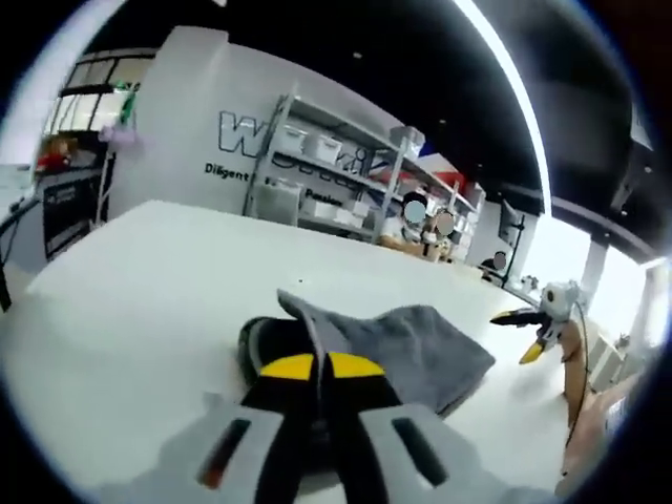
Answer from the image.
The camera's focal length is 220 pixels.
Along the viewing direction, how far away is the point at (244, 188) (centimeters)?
around 227.0 centimeters

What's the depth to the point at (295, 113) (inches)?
around 86.2 inches

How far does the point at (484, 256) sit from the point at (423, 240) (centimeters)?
around 470.7 centimeters

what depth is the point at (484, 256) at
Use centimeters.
around 476.7 centimeters

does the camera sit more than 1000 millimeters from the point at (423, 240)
yep

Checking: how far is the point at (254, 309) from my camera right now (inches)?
around 11.7 inches

